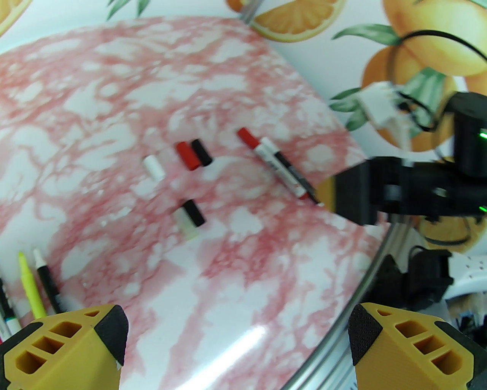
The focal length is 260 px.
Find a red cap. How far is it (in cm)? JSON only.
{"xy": [252, 143], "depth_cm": 38.4}
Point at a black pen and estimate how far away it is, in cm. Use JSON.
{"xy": [48, 282], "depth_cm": 18.1}
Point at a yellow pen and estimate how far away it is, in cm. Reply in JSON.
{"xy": [31, 290], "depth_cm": 16.8}
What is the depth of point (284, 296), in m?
0.307
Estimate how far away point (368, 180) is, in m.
0.212
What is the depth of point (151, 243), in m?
0.265
